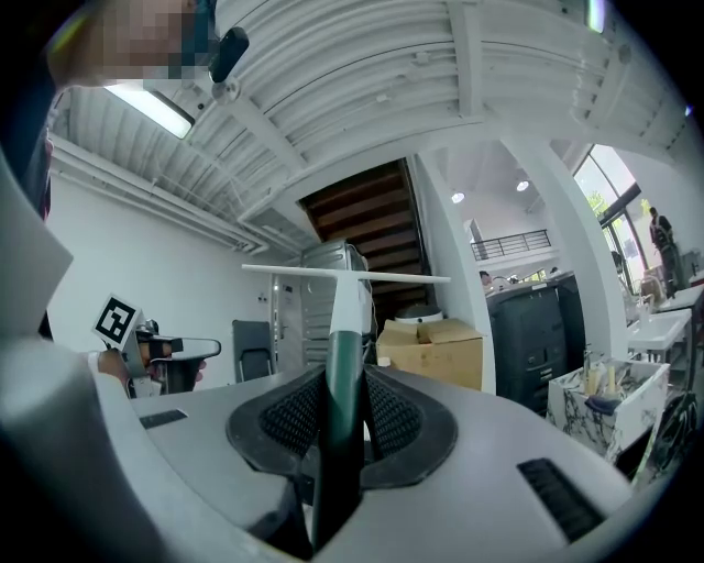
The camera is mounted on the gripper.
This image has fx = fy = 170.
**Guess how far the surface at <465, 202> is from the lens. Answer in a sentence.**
The distance between the lens and the surface at <465, 202> is 552 cm.

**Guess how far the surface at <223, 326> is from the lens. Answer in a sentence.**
The distance between the lens and the surface at <223, 326> is 186 cm.

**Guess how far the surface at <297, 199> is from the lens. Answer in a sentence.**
The distance between the lens and the surface at <297, 199> is 171 cm.

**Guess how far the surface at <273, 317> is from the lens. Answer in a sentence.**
The distance between the lens and the surface at <273, 317> is 268 cm.

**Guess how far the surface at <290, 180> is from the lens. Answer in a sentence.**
The distance between the lens and the surface at <290, 180> is 145 cm.

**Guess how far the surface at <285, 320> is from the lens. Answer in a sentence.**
The distance between the lens and the surface at <285, 320> is 283 cm.

